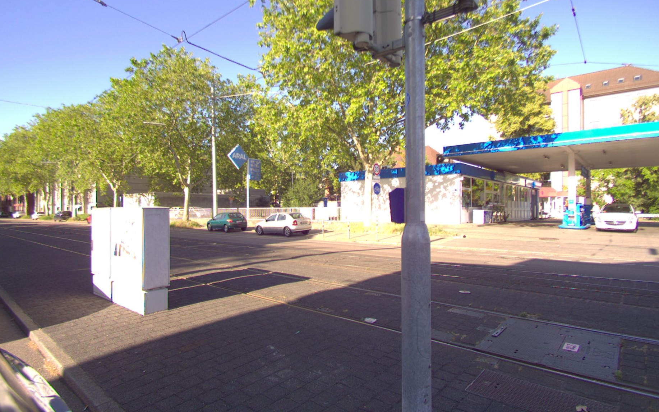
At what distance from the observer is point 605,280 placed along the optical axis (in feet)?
22.2

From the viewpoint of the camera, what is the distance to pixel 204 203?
49.9 m

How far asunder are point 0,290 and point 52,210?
9036 cm

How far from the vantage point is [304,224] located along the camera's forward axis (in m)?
21.4

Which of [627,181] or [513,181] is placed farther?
[627,181]

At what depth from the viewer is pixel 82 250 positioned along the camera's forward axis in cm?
1265

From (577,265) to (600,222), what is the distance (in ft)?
43.7

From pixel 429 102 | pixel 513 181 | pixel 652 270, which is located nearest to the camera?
pixel 429 102

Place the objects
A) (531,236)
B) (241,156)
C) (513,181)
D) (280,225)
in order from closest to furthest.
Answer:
(531,236), (280,225), (241,156), (513,181)

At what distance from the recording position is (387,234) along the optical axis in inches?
790

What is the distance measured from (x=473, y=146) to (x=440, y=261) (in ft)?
49.0

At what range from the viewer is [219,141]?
106ft

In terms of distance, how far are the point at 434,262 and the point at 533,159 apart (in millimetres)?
19923

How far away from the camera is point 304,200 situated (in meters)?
32.9

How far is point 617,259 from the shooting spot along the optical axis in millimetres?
11022

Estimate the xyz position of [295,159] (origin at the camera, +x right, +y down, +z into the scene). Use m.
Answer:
(-5.21, -7.01, 54.76)

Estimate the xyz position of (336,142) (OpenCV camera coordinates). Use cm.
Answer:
(44, -418, 2424)

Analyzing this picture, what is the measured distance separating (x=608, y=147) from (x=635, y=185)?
75.2 feet

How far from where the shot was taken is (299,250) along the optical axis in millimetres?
11938

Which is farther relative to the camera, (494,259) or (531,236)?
(531,236)

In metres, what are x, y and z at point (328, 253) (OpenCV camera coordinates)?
(-0.03, 1.44, 11.25)

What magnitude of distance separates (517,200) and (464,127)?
17.3 m
